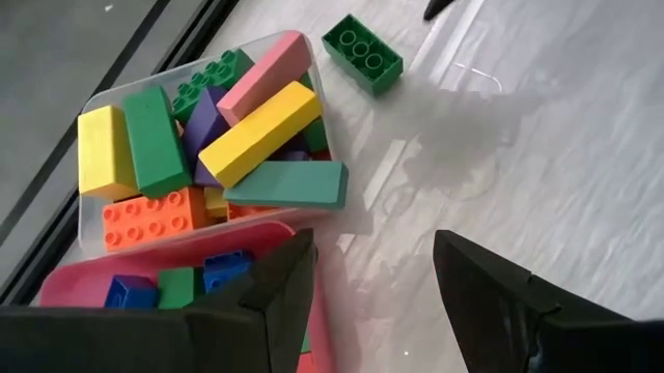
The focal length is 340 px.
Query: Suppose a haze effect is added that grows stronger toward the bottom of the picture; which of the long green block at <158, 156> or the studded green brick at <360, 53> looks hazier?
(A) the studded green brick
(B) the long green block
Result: B
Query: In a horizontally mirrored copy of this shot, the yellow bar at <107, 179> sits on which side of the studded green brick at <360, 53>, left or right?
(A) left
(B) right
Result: B
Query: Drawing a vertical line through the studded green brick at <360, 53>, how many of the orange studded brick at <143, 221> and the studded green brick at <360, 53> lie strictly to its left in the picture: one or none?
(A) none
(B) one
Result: B
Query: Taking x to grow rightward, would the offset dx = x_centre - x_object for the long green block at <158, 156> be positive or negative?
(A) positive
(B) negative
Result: A
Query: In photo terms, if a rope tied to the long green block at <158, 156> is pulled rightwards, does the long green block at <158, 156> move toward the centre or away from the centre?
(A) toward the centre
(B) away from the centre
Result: A
